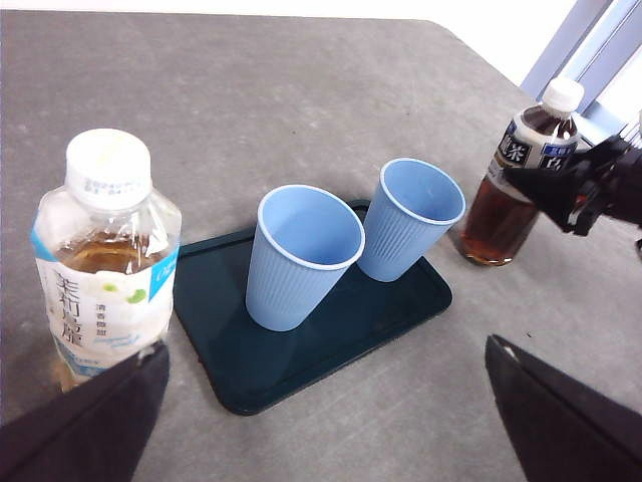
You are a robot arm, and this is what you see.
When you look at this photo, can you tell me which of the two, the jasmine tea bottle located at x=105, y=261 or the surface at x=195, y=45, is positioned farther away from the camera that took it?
The surface at x=195, y=45
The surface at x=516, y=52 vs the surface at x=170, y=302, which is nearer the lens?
The surface at x=170, y=302
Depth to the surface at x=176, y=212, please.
~22.4 cm
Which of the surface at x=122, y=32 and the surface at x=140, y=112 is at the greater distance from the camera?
The surface at x=122, y=32
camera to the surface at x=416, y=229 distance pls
~39.7 cm
